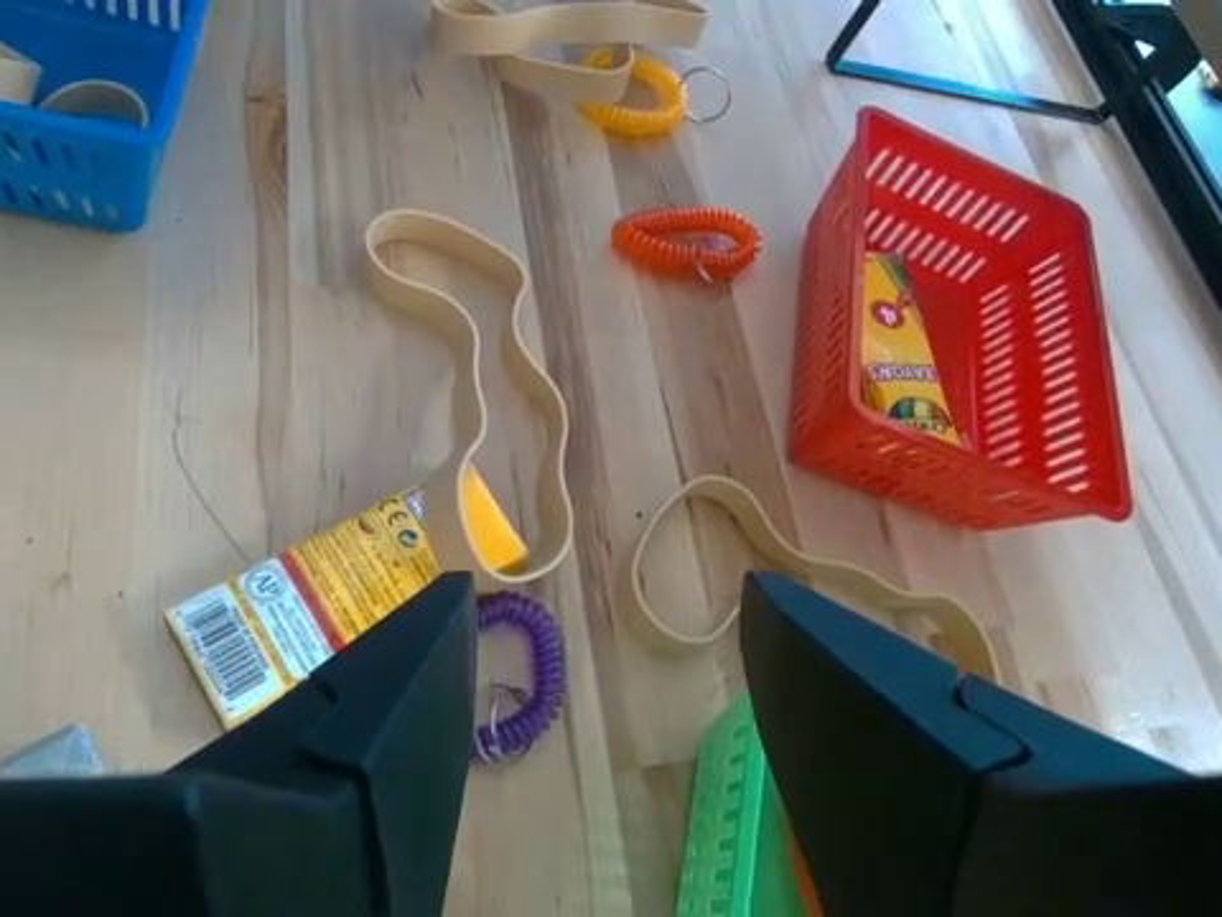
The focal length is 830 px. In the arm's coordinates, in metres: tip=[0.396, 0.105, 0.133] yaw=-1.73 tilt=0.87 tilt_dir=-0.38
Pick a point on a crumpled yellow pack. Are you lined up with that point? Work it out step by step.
Crumpled yellow pack: at (306, 604)
Where the gripper would land if lowered straight down: (458, 752)
Offset right in the picture ≈ -0.046 m
Offset up in the picture ≈ 0.034 m
Picture right, in the arm's axes = (cos(yaw), sin(yaw)) = (cos(-1.73), sin(-1.73)) = (-0.159, -0.987)
Picture up, in the arm's axes = (-sin(yaw), cos(yaw)) = (0.987, -0.159)
Move = offset right × picture right + offset up × picture up = -0.046 × (-0.159, -0.987) + 0.034 × (0.987, -0.159) = (0.041, 0.040) m
New position = tip + move = (0.396, 0.105) + (0.041, 0.040) = (0.437, 0.145) m
Length of the move = √(0.041² + 0.040²) = 0.057 m
Lined up (within 0.02 m)? 0.057 ≥ 0.02, so no
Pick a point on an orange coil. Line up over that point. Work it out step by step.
Orange coil: at (683, 248)
Where the gripper would land if lowered straight down: (458, 752)
Offset right in the picture ≈ 0.080 m
Offset up in the picture ≈ 0.195 m
Picture right, in the arm's axes = (cos(yaw), sin(yaw)) = (cos(-1.73), sin(-1.73)) = (-0.159, -0.987)
Picture up, in the arm's axes = (-sin(yaw), cos(yaw)) = (0.987, -0.159)
Move = offset right × picture right + offset up × picture up = 0.080 × (-0.159, -0.987) + 0.195 × (0.987, -0.159) = (0.180, -0.110) m
New position = tip + move = (0.396, 0.105) + (0.180, -0.110) = (0.576, -0.005) m
Length of the move = √(0.180² + (-0.110)²) = 0.211 m
Lined up before moving (within 0.02 m)? 0.211 ≥ 0.02, so no
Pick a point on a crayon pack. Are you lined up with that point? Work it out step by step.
Crayon pack: at (899, 357)
Where the gripper would land if lowered straight down: (458, 752)
Offset right in the picture ≈ 0.166 m
Offset up in the picture ≈ 0.152 m
Picture right, in the arm's axes = (cos(yaw), sin(yaw)) = (cos(-1.73), sin(-1.73)) = (-0.159, -0.987)
Picture up, in the arm's axes = (-sin(yaw), cos(yaw)) = (0.987, -0.159)
Move = offset right × picture right + offset up × picture up = 0.166 × (-0.159, -0.987) + 0.152 × (0.987, -0.159) = (0.124, -0.188) m
New position = tip + move = (0.396, 0.105) + (0.124, -0.188) = (0.520, -0.083) m
Length of the move = √(0.124² + (-0.188)²) = 0.225 m
Lined up (within 0.02 m)? 0.225 ≥ 0.02, so no
